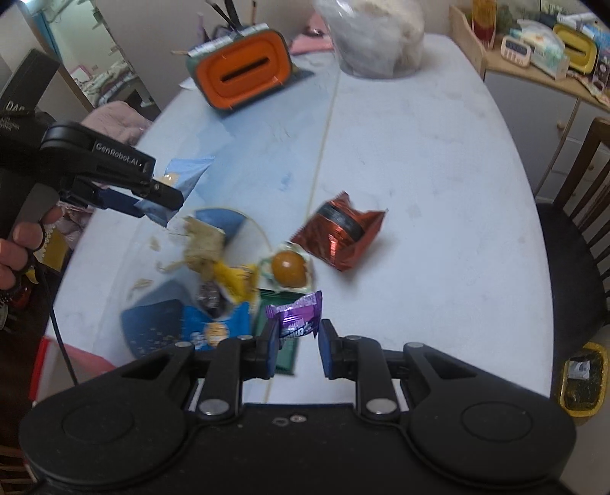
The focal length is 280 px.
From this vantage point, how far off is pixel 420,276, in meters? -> 0.284 m
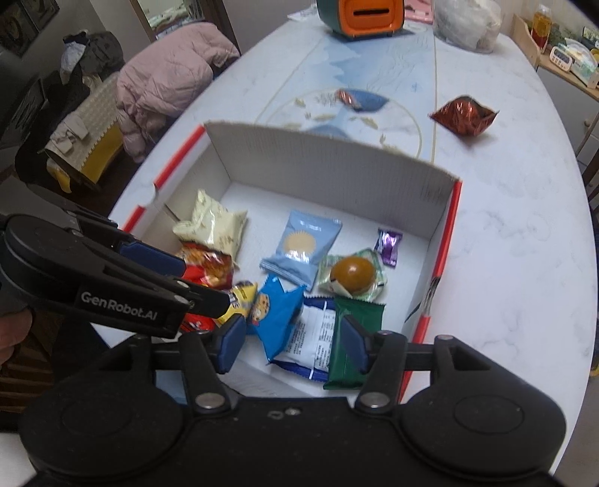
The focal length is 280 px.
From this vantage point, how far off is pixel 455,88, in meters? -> 0.408 m
